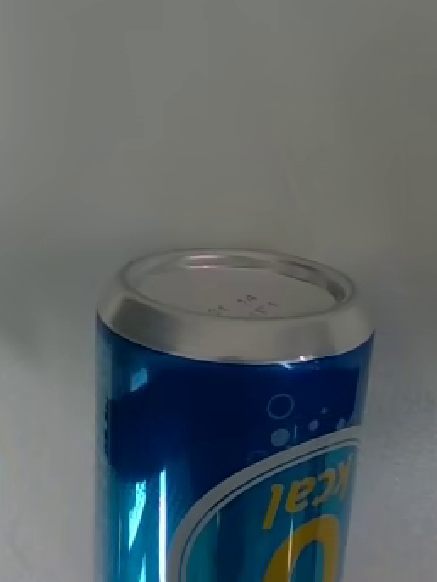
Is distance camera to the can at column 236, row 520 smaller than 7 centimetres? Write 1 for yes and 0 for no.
0

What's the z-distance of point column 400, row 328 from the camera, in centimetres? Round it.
15 centimetres

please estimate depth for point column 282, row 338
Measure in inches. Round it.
4 inches

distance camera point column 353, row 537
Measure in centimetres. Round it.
17 centimetres

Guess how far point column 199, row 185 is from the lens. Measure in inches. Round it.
6 inches

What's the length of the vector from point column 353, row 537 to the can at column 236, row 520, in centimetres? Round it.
7 centimetres

